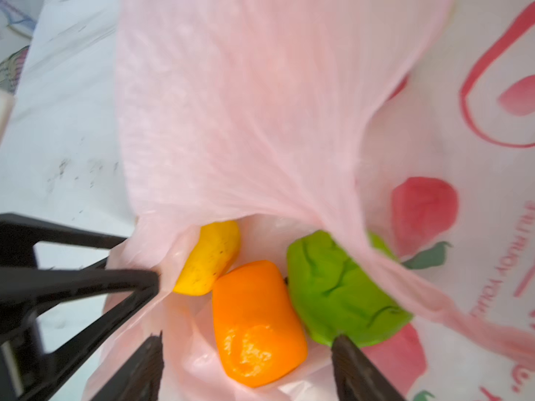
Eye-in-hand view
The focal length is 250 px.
> how far till the fingertips are even with the dented orange fruit at x=262, y=346
No need to be exact. Answer in a sentence.
The forward distance from the fingertips along the gripper's pointing direction to the dented orange fruit at x=262, y=346 is 0.03m.
> How far ahead along the tool axis is the green fruit at x=341, y=304 from the TCP? No need to be exact. Answer in a sentence.
Along where the gripper points, the separation between its tips and the green fruit at x=341, y=304 is 0.03m.
> my fingertips and the yellow fruit at x=213, y=254: how far apart? No need to be exact. Answer in a sentence.
Right now, the yellow fruit at x=213, y=254 is 0.08m from the gripper tips.
> how far left-right is the green fruit at x=341, y=304 relative to the hand
No need to be exact. Answer in a sentence.
For the fingers to line up with the green fruit at x=341, y=304, the hand should shift 0.05m right.
